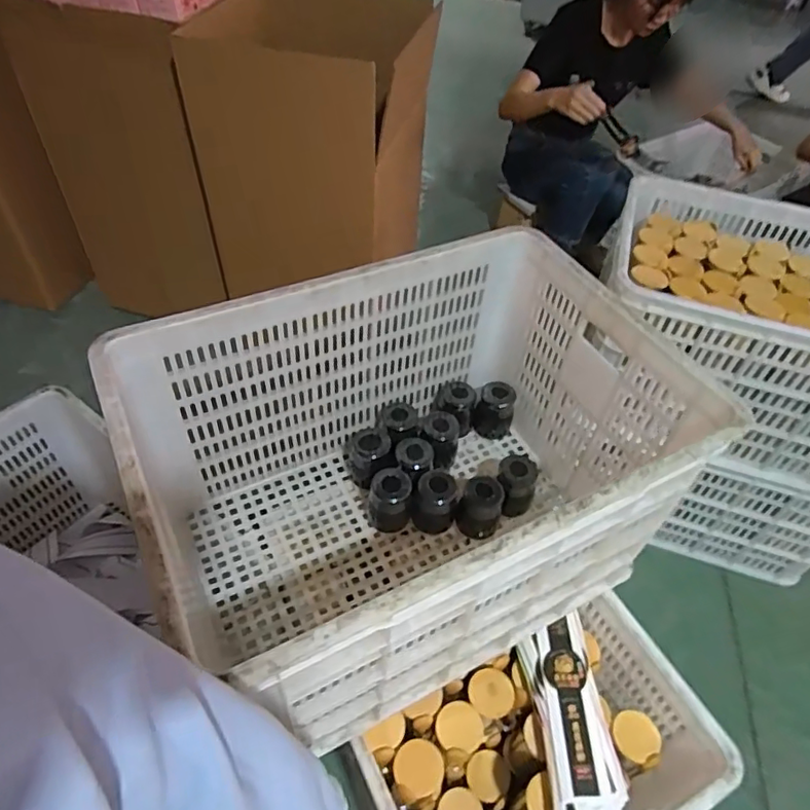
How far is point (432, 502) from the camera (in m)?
0.849
